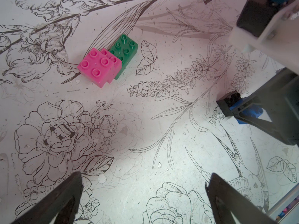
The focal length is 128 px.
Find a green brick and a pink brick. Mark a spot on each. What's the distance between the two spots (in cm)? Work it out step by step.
Green brick: at (125, 48), depth ≈ 20.2 cm
Pink brick: at (95, 66), depth ≈ 15.4 cm
Offset across the image ≈ 5.0 cm
Depth offset = 20.2 − 15.4 = 4.8 cm
Distance = √(offset across the image² + depth offset²) = √(5.0² + 4.8²) = 6.9 cm
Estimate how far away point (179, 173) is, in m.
0.206
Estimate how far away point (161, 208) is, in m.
0.193
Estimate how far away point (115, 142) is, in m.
0.198
